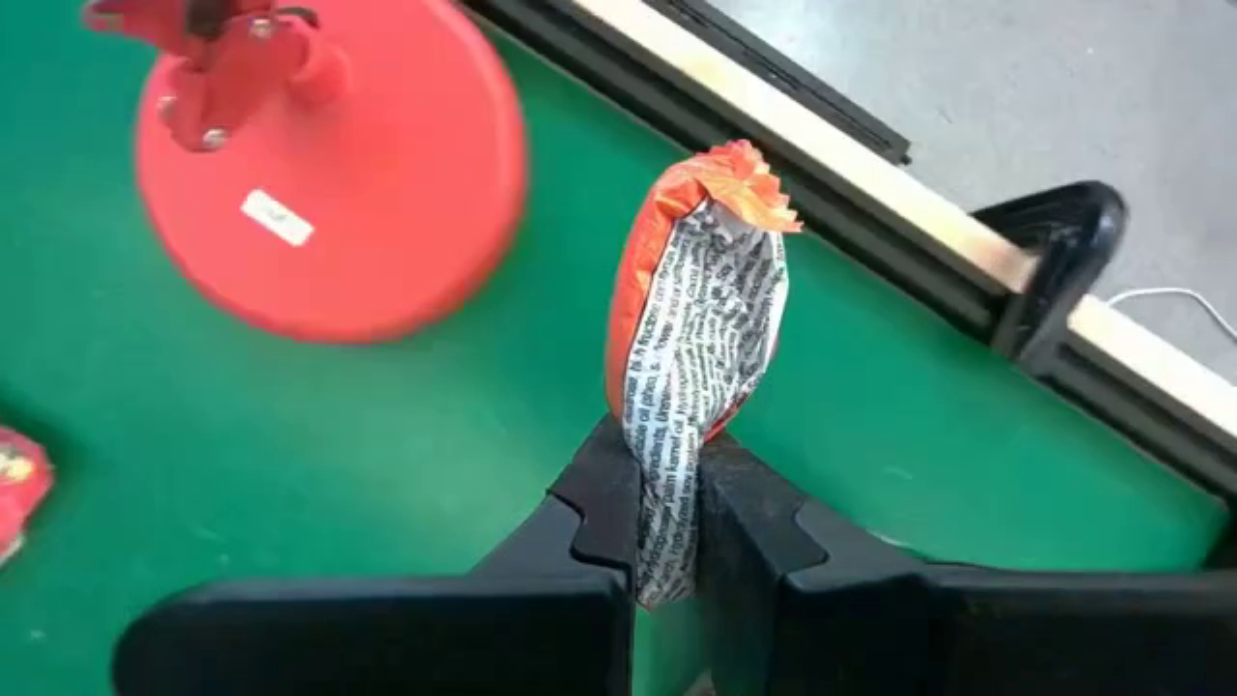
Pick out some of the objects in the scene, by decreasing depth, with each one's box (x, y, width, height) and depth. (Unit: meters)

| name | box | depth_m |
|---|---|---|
| black plastic clamp | [974, 182, 153, 193] | 0.243 |
| red desk lamp | [85, 0, 441, 342] | 0.231 |
| red snack packet | [605, 141, 197, 466] | 0.089 |

